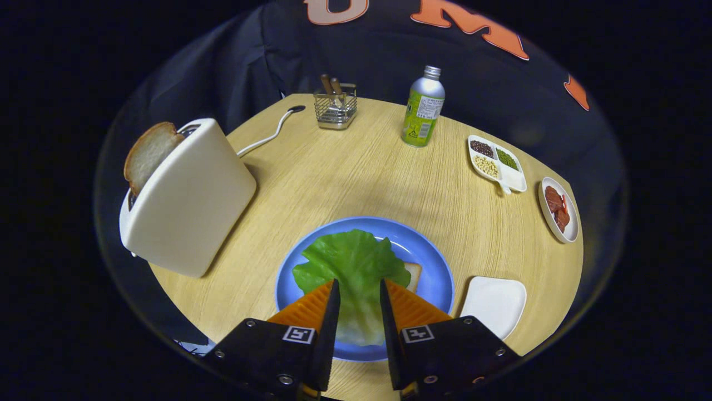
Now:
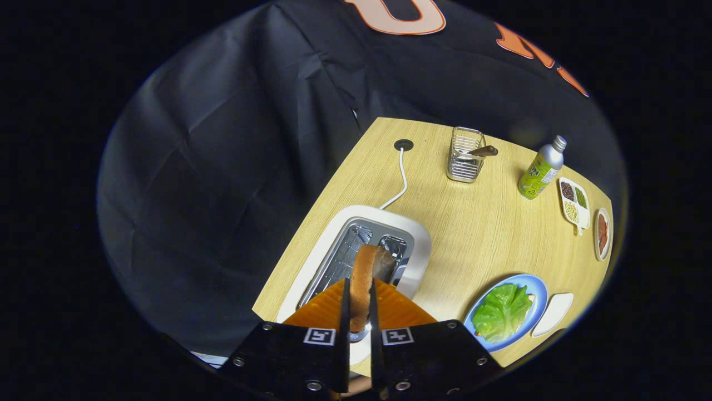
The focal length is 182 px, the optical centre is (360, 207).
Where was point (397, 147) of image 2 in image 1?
[289, 110]
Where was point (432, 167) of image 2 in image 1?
[310, 121]
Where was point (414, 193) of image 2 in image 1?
[280, 139]
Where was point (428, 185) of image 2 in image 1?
[297, 133]
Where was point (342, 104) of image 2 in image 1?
[272, 86]
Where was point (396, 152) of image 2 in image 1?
[285, 114]
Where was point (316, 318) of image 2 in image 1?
on the gripper
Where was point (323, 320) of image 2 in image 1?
on the gripper
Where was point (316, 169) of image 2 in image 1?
hidden
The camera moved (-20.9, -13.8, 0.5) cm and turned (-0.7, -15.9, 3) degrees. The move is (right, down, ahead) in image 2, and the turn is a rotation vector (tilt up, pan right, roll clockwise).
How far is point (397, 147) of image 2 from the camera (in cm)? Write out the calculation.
In image 1: (289, 110)
Lens distortion: too large to triangulate
Depth by eye: about 48.9 cm
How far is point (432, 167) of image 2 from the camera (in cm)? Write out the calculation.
In image 1: (310, 121)
Lens distortion: too large to triangulate
Depth by eye: about 42.3 cm
